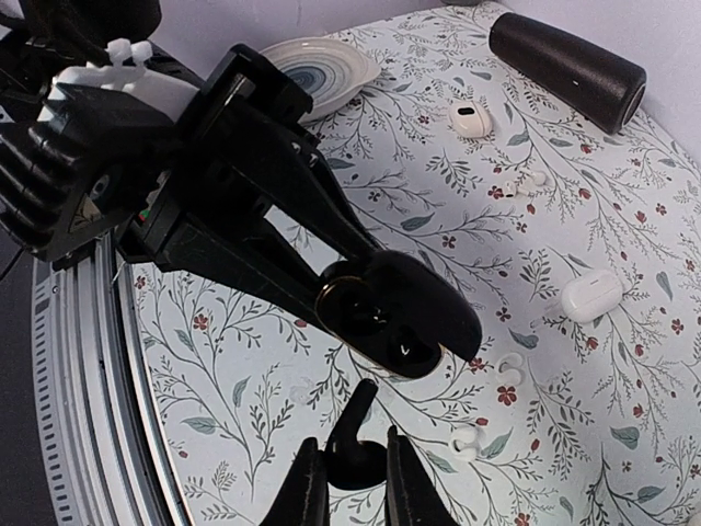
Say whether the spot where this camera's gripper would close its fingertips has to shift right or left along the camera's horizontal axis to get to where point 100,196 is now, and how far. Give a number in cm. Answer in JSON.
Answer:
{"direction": "left", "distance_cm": 6.1}

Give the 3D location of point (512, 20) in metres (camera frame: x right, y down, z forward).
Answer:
(0.217, -0.325, 0.401)

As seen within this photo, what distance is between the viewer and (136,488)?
0.251m

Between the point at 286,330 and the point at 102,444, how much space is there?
218 millimetres

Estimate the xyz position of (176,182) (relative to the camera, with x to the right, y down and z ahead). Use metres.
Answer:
(-0.065, -0.029, 0.126)

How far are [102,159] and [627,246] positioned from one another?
415 millimetres

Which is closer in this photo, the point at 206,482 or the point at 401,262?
the point at 401,262

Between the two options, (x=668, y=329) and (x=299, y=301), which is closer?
(x=299, y=301)

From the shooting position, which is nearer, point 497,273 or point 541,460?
point 541,460

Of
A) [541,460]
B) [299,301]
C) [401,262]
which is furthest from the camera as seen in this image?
[541,460]

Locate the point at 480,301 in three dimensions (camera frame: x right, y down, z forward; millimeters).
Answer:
(109, 35, 304)

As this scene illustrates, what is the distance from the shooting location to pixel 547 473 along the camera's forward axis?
23.1 cm

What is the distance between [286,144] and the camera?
12.2cm

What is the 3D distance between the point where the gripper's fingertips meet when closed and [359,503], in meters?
0.191

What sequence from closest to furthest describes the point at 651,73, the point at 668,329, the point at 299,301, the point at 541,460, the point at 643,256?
the point at 299,301
the point at 541,460
the point at 668,329
the point at 643,256
the point at 651,73

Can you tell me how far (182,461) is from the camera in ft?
0.859

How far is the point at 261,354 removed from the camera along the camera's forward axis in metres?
0.302

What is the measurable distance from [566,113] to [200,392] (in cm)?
52.1

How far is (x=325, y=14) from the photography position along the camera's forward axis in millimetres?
565

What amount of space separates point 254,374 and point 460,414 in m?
0.169

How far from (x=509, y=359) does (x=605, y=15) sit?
0.515 m

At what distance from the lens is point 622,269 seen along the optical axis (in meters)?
0.300

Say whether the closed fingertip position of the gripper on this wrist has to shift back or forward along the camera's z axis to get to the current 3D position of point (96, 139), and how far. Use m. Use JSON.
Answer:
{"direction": "back", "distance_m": 0.037}

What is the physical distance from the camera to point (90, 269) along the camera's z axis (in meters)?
0.364

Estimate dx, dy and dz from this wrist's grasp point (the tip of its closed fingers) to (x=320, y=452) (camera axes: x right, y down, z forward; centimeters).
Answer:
(-0.9, -0.6, -1.1)

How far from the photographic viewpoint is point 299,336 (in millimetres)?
307

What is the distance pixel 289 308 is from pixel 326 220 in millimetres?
35
